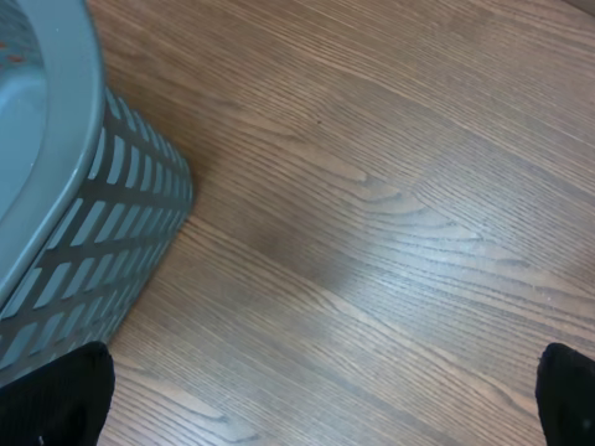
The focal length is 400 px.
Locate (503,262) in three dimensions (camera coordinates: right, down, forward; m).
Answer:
(0.208, 0.039, 0.393)

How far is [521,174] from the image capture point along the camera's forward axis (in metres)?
0.39

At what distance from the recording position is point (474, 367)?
0.39m

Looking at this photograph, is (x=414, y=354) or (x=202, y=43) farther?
(x=202, y=43)

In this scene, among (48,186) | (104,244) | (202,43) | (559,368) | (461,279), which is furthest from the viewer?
(202,43)

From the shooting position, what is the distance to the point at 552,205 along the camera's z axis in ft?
1.28

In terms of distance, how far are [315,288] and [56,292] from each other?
24.2 centimetres

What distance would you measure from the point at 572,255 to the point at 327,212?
0.25 m

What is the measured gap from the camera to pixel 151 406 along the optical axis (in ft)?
1.38

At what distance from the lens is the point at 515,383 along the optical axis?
1.277 ft

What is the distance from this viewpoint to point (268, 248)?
1.354 ft

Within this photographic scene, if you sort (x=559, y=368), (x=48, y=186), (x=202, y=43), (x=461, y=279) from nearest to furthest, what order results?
(x=559, y=368) < (x=48, y=186) < (x=461, y=279) < (x=202, y=43)

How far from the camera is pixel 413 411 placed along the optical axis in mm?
397

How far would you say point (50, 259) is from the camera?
0.19 meters

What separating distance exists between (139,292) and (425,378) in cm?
30.4

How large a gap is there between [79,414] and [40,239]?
9.5cm

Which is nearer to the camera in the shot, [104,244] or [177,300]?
[104,244]

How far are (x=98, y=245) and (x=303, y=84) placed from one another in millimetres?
267

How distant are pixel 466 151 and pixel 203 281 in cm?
29.9

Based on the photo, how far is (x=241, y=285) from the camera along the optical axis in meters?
0.41

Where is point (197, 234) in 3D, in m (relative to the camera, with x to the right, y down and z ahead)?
(-0.102, 0.012, 0.419)

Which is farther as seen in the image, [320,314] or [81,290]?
[320,314]

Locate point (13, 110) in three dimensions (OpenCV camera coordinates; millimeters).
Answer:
(-283, -112, 414)
